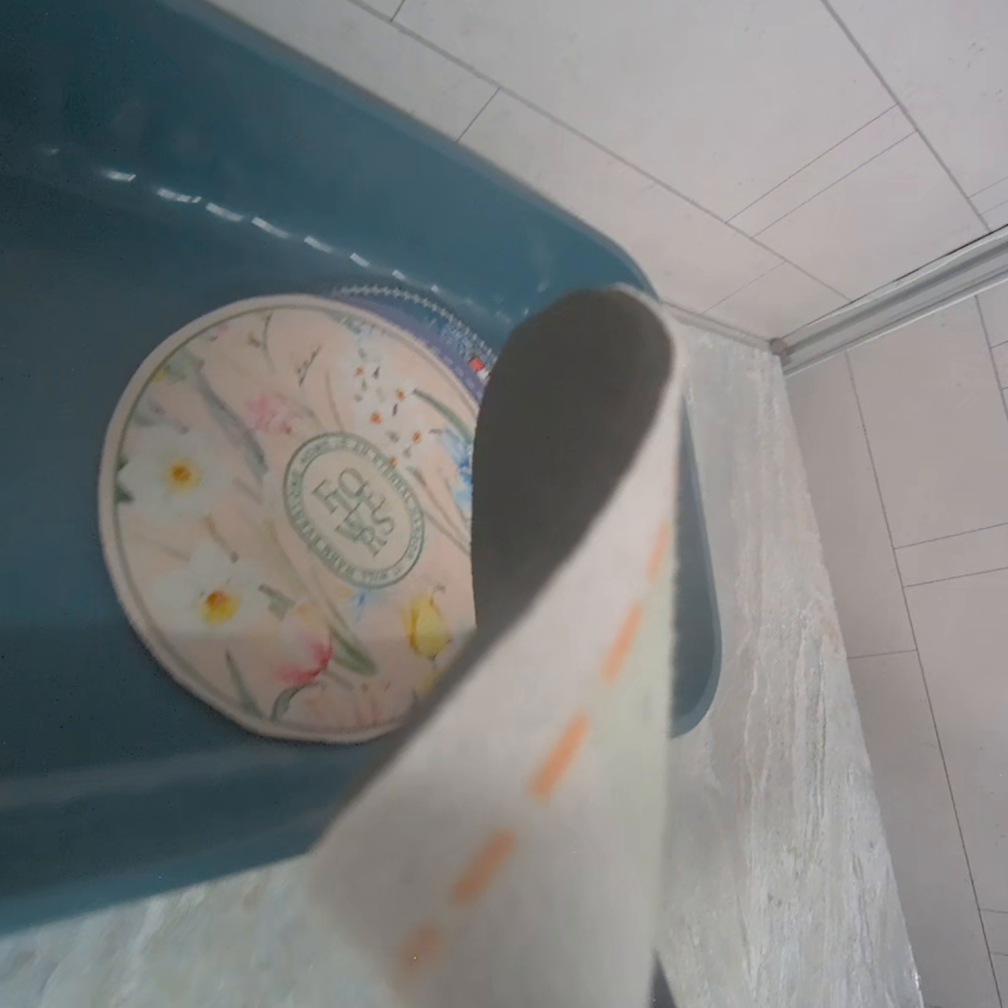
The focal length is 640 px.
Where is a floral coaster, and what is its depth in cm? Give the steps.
Position in the image: (273, 520)
Endpoints: (273, 735), (299, 296)
Size in the image = √((299 − 273)² + (735 − 296)²) = 440 px
Actual size ≈ 16.5 cm
Depth = focal length × actual size ÷ size in the image = 640 × 16.5 ÷ 440 = 24.0 cm
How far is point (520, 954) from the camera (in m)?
0.063
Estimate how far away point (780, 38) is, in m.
0.323
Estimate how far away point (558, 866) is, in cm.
7.0
